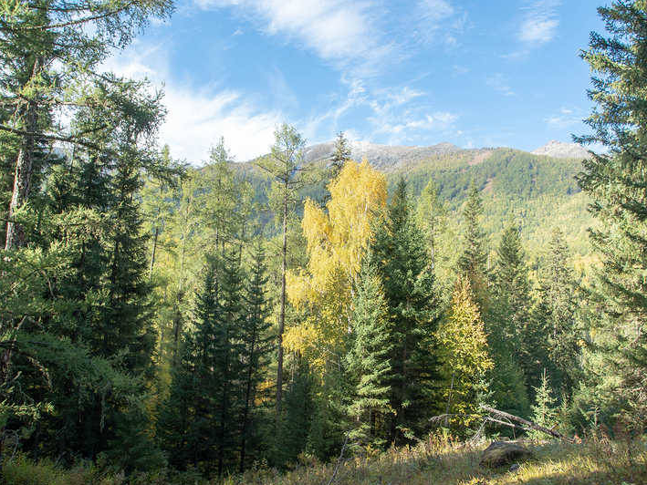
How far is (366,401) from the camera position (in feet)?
48.3

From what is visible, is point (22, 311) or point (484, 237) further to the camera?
point (484, 237)

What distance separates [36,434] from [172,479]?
19.0 ft

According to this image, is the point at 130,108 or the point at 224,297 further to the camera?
the point at 224,297

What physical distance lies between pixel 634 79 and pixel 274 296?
78.1 feet

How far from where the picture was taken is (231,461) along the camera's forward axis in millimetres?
20029

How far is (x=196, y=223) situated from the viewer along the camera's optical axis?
26.5m

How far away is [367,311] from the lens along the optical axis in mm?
15236

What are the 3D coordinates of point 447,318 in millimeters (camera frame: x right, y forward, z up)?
(5688, 18200, -3520)

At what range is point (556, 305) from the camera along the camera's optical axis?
4489cm

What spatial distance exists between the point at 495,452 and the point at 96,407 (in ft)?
44.1

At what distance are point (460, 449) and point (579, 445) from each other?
2.69 meters

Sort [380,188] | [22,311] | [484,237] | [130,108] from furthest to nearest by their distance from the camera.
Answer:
1. [484,237]
2. [380,188]
3. [130,108]
4. [22,311]

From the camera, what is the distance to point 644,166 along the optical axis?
766cm

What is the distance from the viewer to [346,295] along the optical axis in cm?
1886

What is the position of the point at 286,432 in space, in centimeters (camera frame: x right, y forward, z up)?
(-174, 1821, -886)

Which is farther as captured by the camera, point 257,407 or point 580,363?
point 580,363

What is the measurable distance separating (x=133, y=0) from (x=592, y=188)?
9797 mm

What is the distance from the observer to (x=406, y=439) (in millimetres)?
15992

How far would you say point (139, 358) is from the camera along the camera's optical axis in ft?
51.2

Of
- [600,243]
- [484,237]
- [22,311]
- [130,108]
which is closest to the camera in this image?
[22,311]

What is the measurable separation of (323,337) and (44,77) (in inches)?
611

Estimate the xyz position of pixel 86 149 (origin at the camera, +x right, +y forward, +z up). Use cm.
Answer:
(-382, 617, 149)
